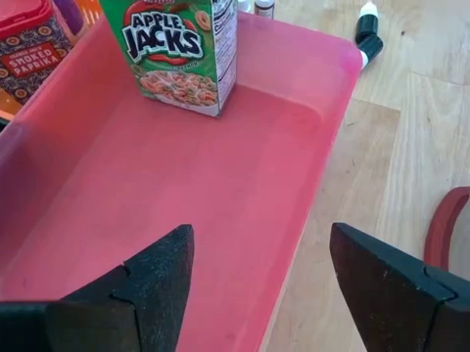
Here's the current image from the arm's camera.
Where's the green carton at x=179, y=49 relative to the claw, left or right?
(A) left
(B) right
A
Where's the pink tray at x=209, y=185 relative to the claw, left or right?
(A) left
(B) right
A
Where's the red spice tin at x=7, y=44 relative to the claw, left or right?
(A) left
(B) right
A
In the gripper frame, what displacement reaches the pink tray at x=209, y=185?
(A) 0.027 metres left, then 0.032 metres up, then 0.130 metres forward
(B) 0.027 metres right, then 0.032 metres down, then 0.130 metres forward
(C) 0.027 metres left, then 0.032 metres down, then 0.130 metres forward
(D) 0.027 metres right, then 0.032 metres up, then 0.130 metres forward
C
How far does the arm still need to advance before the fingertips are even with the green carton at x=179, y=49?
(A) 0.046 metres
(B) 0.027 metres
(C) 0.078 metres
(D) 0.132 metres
D
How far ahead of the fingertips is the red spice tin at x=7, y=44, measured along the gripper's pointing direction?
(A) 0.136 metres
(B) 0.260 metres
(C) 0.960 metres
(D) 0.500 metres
A
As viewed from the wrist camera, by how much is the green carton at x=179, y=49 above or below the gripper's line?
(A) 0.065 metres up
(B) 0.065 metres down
A
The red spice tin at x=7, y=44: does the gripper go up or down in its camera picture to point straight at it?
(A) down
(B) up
B
